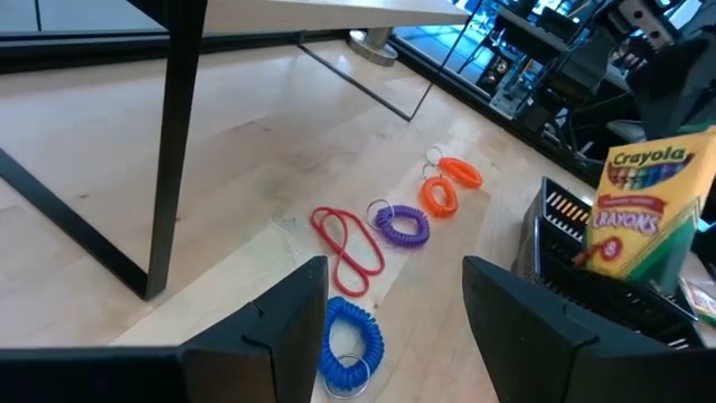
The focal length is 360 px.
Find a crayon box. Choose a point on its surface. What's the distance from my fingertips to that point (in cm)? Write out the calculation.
Where the fingertips would meet: at (394, 268), depth ≈ 11.0 cm
Crayon box: at (657, 174), depth ≈ 22.6 cm
Ahead = object depth - fingertip depth = 22.6 - 11.0 = 11.6 cm
Right of the fingertips ≈ 17.7 cm
Down from the fingertips ≈ -3.9 cm
Distance = √(ahead² + right² + down²) = √(11.6² + 17.7² + (-3.9)²) = 21.5 cm
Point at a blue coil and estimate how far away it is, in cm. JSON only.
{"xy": [347, 378], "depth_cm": 19.0}
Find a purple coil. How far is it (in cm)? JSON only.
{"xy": [398, 239], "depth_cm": 29.6}
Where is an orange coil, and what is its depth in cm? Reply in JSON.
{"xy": [441, 211], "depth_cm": 35.2}
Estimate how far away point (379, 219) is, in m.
0.305
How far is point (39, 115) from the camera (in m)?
0.239
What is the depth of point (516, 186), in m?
0.486
